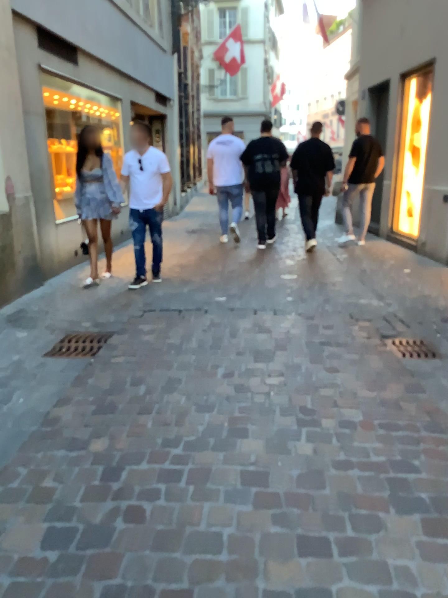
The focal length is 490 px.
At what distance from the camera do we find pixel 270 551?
1.59 metres

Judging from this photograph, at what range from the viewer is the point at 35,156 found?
4.84m

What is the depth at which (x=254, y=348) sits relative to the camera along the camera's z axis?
3.36 m

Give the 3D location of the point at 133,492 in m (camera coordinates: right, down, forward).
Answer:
(-0.35, 0.77, 1.88)

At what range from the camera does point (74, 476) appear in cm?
201

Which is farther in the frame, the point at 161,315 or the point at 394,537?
the point at 161,315

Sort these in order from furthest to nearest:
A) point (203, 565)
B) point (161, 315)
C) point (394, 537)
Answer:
point (161, 315), point (394, 537), point (203, 565)

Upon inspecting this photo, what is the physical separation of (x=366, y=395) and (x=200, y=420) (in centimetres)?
94

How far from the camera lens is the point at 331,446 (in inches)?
85.6

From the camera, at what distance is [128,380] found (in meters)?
2.91

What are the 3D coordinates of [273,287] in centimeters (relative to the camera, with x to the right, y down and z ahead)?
(51, -5, 495)

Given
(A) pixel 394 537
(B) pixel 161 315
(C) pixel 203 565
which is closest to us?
(C) pixel 203 565

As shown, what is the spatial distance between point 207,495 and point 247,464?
9.8 inches

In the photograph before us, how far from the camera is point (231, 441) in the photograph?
2.21m

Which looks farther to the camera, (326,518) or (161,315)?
(161,315)

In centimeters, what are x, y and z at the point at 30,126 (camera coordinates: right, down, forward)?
(-188, -162, 477)

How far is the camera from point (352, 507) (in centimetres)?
179

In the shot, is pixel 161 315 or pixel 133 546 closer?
pixel 133 546

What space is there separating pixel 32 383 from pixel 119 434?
0.91 meters

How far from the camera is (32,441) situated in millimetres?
2314

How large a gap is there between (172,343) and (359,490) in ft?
6.18

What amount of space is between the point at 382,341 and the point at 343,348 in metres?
0.35

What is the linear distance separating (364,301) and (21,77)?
12.5 feet
